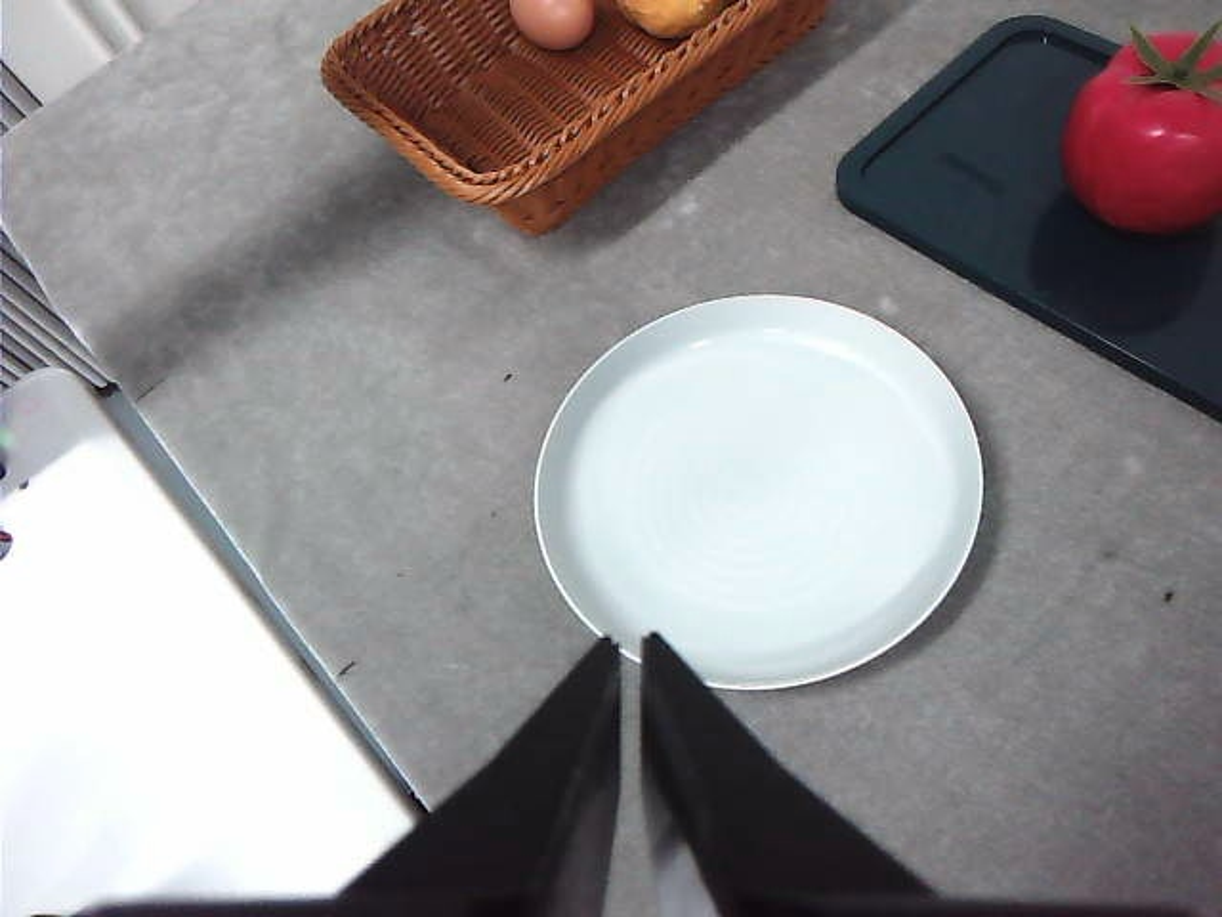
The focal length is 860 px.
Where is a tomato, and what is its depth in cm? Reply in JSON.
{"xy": [1142, 132], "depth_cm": 34.7}
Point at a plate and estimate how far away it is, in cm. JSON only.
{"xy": [760, 476], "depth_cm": 37.6}
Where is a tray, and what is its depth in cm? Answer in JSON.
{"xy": [957, 172], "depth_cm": 43.4}
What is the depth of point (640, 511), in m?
0.379
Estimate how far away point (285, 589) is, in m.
0.402
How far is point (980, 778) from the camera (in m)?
0.305
